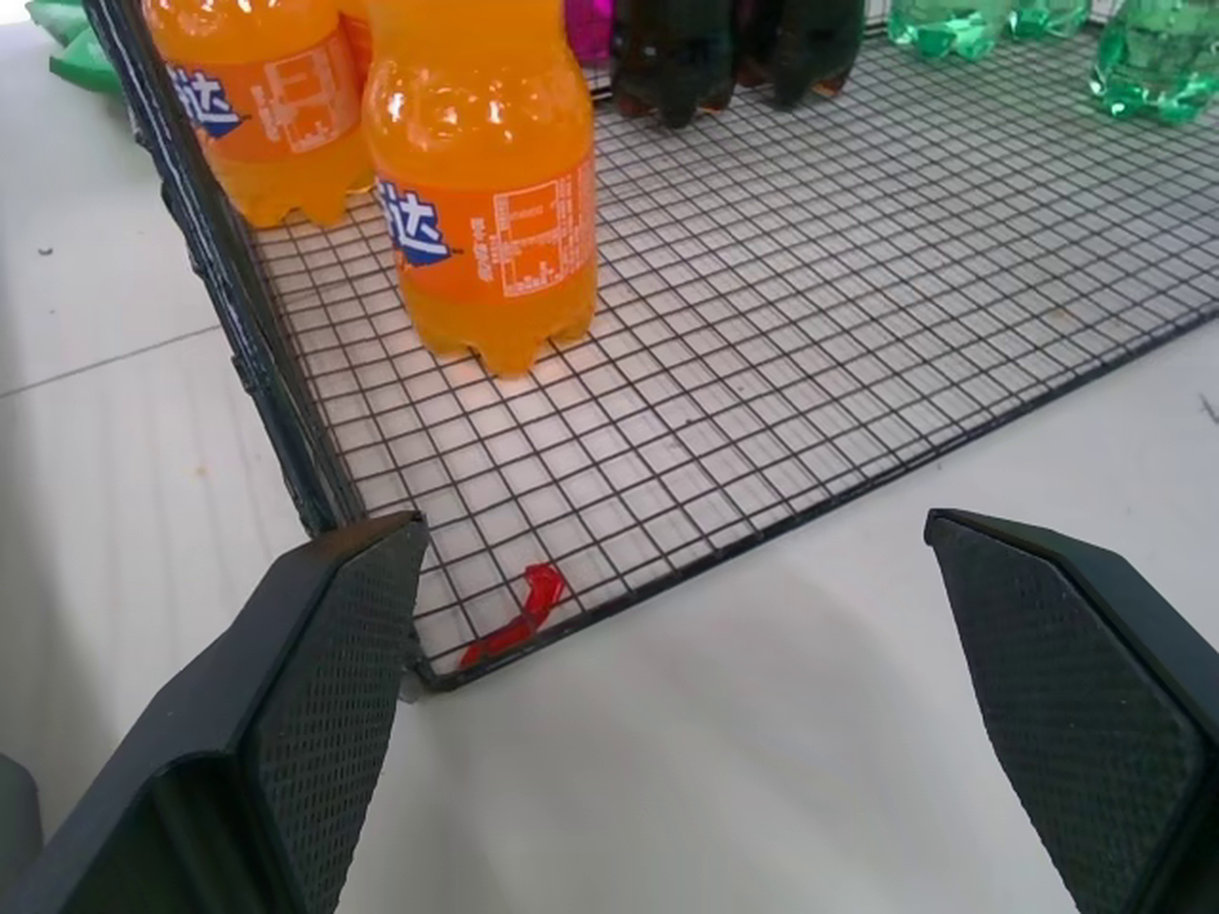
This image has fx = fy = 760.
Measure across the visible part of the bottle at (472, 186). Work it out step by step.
Actual span ≈ 5.8 cm
Opposite edges: (377, 189), (592, 184)
Span in the image = √((592 - 377)² + (189 - 184)²) = 215 px
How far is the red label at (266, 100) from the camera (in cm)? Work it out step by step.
Actual span ≈ 3.2 cm
Opposite edges: (260, 62), (277, 158)
Span in the image = √((277 - 260)² + (158 - 62)²) = 97 px
Depth = focal length · actual span / span in the image = 760 · 3.2 / 97 = 25.1 cm
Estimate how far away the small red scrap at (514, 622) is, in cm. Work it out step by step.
Actual span ≈ 2.8 cm
Opposite edges: (489, 658), (555, 567)
Span in the image = √((555 - 489)² + (658 - 567)²) = 112 px
Depth = focal length · actual span / span in the image = 760 · 2.8 / 112 = 19.0 cm
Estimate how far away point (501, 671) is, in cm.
17.5
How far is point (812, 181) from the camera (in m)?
0.316
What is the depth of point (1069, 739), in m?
0.073
